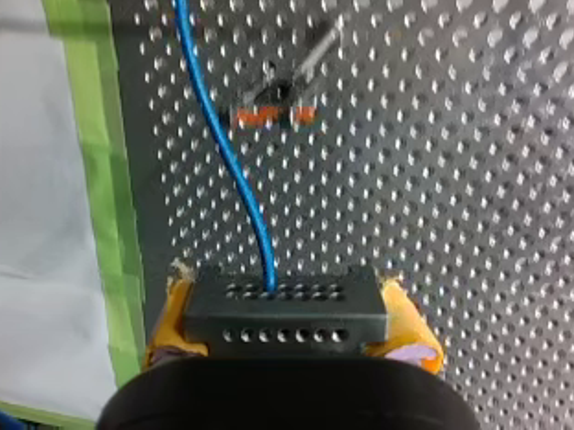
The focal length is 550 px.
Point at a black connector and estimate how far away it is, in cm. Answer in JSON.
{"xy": [284, 302], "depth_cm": 12.2}
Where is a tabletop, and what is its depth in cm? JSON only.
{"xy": [482, 173], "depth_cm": 37.3}
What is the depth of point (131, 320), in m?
0.53
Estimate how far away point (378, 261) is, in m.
0.43
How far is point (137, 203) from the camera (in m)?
0.46
